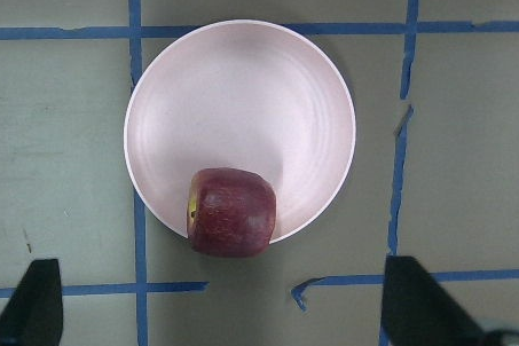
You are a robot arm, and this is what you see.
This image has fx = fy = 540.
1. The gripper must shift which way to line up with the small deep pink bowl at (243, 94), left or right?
Right
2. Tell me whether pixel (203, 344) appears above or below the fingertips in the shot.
Below
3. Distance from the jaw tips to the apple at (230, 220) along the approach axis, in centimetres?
24.4 cm
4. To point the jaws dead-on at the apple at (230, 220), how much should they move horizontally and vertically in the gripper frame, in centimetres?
Right: 2.0 cm, then down: 7.4 cm
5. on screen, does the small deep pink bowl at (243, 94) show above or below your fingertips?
Above
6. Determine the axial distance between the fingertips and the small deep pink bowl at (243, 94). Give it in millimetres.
324 mm
